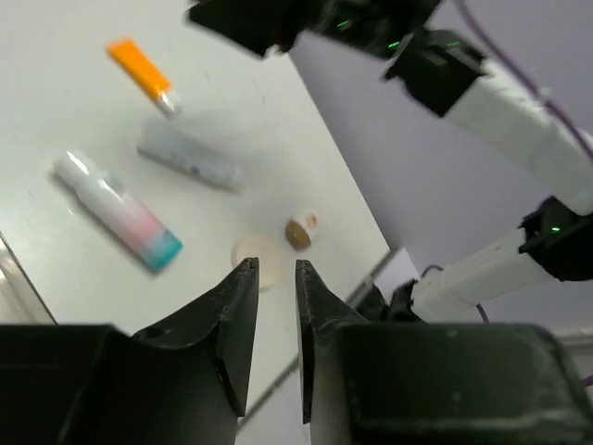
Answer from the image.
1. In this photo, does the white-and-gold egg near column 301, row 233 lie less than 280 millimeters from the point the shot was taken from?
No
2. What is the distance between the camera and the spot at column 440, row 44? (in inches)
Somewhere near 13.2 inches.
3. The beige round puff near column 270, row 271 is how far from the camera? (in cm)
Looks like 57.4 centimeters.
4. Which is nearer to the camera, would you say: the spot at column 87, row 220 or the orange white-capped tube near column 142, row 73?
The spot at column 87, row 220 is closer to the camera.
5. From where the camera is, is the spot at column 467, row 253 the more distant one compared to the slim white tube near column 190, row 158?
Yes
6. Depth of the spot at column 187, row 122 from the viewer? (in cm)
Maybe 55.2 centimeters.
